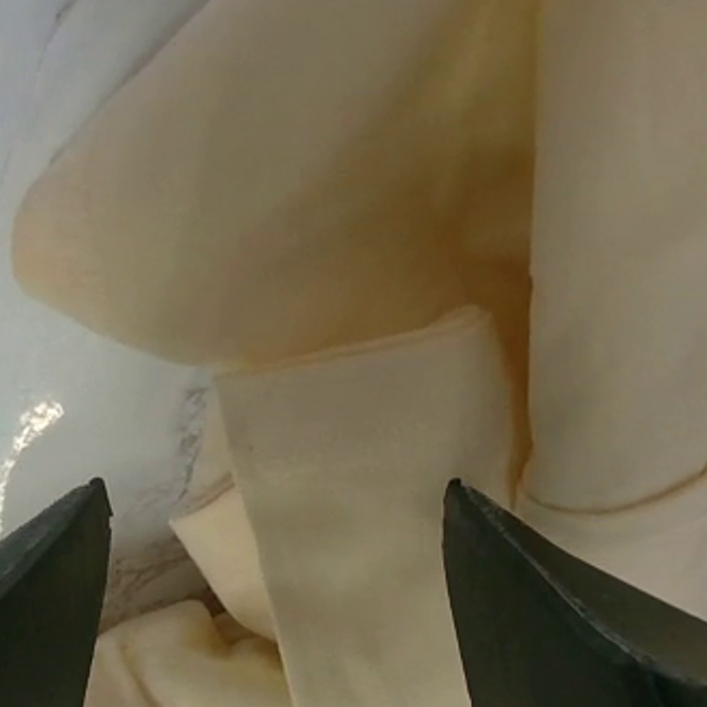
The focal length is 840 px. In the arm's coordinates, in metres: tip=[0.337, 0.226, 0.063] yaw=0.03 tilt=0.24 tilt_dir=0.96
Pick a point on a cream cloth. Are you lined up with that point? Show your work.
Cream cloth: pixel (371, 577)
Spot straight below the gripper: (272, 504)
Error right in the image: about 0.016 m
Error up in the image: about -0.009 m
Image right, in the arm's axes = (cos(yaw), sin(yaw)) = (cos(0.03), sin(0.03)) = (1.000, 0.030)
Image up, in the arm's axes = (-sin(yaw), cos(yaw)) = (-0.030, 1.000)
Move = error right * image right + error up * image up = 0.016 * (1.000, 0.030) + (-0.009) * (-0.030, 1.000) = (0.016, -0.009) m
Target = tip + move = (0.337, 0.226) + (0.016, -0.009) = (0.353, 0.217) m
Length of the move = sqrt(0.016^2 + (-0.009)^2) = 0.018 m
Lined up (within 0.02 m)? 0.018 < 0.02, so yes
